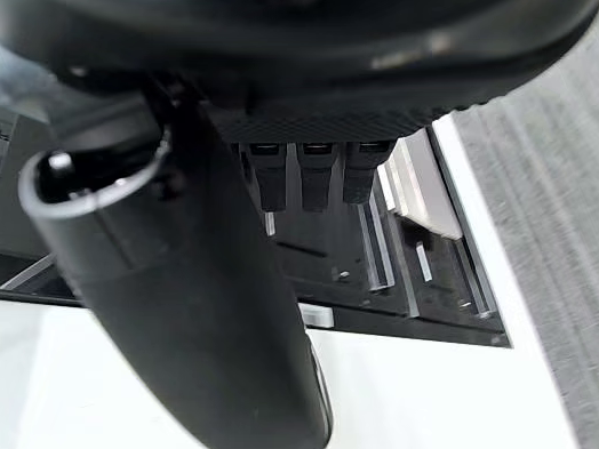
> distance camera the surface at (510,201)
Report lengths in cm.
64.1
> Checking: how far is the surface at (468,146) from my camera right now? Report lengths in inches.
28.8
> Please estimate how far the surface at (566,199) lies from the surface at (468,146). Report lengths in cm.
21.4
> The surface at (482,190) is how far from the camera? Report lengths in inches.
26.9
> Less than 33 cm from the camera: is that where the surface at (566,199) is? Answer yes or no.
no
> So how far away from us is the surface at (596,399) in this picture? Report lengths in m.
0.477
